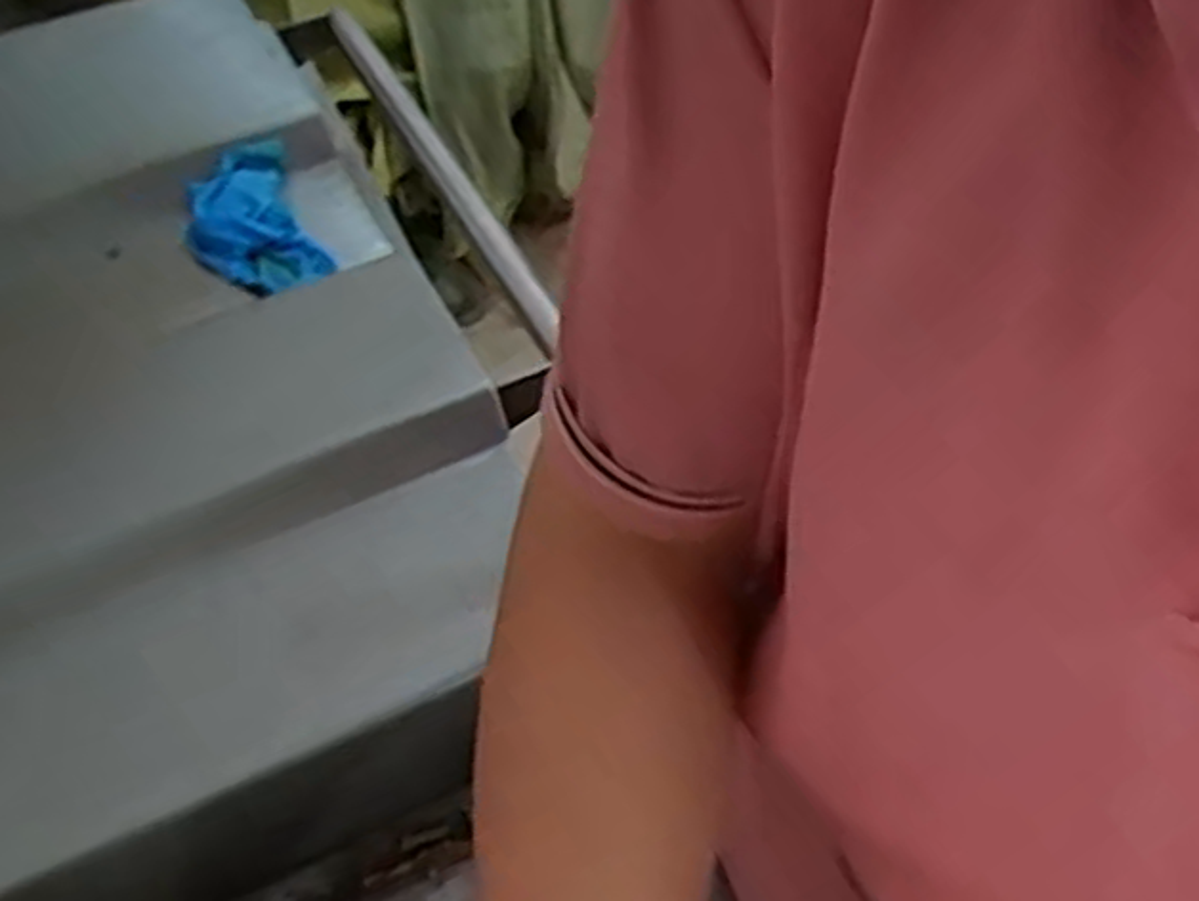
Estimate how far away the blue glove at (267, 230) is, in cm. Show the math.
Endpoints: (225, 150), (289, 289)
Physical span ≈ 9.3 cm
Apparent span = √((289 − 225)² + (289 − 150)²) = 153 px
Focal length ≈ 1180 px
Distance = focal length × physical span / apparent span = 1180 × 9.3 / 153 = 71.7 cm
